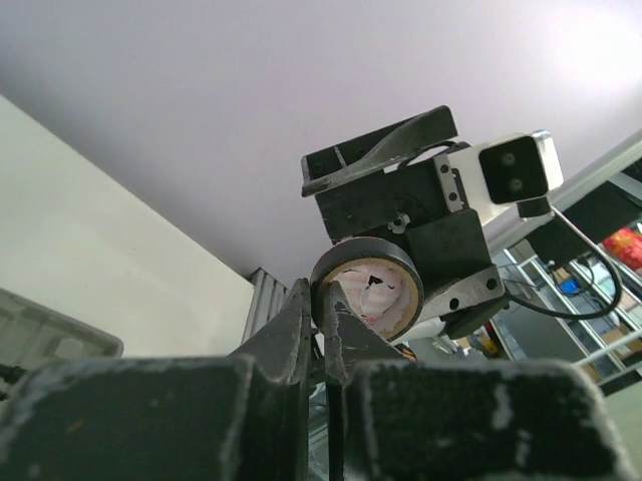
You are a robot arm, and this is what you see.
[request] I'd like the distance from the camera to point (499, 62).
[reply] Approximately 663 millimetres.
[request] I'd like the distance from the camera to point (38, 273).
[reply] Approximately 483 millimetres.
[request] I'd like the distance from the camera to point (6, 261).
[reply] Approximately 463 millimetres.
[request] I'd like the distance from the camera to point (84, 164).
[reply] Approximately 670 millimetres.
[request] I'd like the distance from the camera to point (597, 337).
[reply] Approximately 3396 millimetres.
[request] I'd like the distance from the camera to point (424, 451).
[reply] Approximately 30 millimetres.
